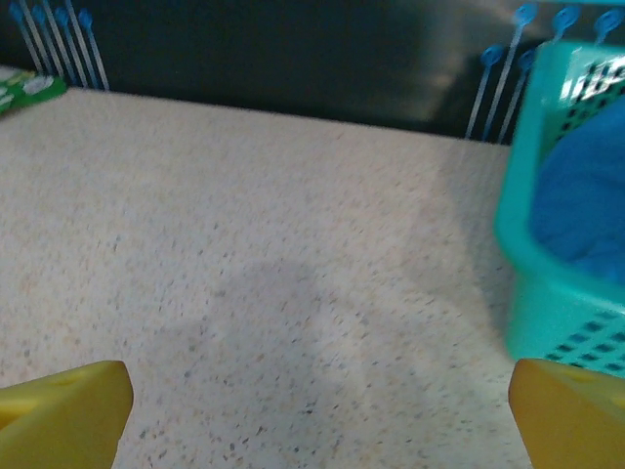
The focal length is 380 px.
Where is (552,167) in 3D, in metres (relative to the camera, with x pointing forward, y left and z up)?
(0.321, -0.202, 0.060)

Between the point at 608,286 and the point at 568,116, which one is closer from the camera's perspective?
the point at 608,286

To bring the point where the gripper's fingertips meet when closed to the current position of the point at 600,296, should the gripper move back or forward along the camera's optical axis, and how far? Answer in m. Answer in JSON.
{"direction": "forward", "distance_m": 0.042}

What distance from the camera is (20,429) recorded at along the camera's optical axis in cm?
6.2

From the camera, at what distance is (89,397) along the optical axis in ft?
0.257

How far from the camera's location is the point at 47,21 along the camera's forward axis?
0.506 meters

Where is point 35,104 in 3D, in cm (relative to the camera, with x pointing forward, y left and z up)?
(49.6, 36.5, 17.6)

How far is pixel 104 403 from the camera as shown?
84 mm

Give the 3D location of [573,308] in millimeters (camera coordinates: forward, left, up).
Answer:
(155, -107, -29)

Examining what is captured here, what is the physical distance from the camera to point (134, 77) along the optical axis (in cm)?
52.6

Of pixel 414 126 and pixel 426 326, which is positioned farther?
pixel 414 126

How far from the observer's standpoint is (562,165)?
31.5 cm

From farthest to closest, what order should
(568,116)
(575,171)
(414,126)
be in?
(414,126) > (568,116) > (575,171)

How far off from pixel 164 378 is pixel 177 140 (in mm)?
292

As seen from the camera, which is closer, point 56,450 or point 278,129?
point 56,450

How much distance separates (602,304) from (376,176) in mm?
261

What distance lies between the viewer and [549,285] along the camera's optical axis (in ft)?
0.470

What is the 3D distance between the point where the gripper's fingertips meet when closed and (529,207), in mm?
135

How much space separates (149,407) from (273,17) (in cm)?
41.0

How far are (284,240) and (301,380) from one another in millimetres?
119

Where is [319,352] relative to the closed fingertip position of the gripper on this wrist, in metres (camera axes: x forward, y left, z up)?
(0.141, -0.002, -0.035)

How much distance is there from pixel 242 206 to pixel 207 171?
0.234ft

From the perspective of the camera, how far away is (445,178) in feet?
1.238

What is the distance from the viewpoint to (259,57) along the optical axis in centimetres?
46.3

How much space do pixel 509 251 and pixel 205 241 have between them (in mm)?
225

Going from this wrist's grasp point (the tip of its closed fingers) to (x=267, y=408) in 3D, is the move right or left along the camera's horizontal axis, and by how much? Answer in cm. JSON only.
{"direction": "left", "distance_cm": 2.7}

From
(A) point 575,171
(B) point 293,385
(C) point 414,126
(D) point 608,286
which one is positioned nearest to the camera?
(D) point 608,286
